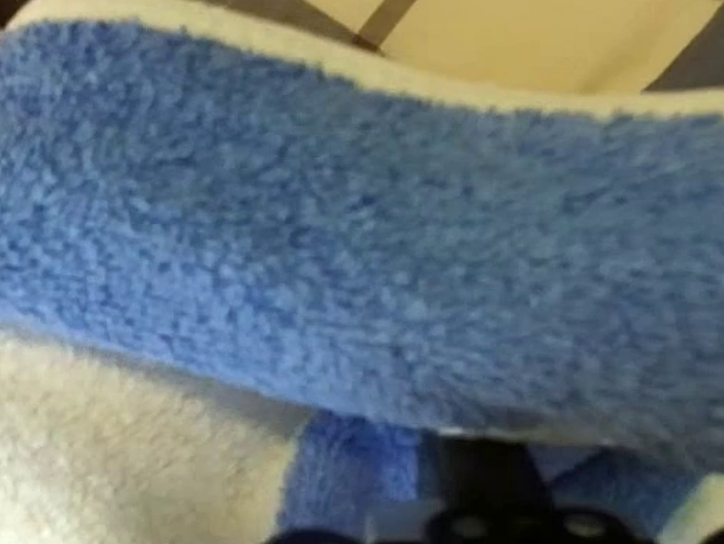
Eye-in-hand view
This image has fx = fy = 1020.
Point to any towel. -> x=286, y=223
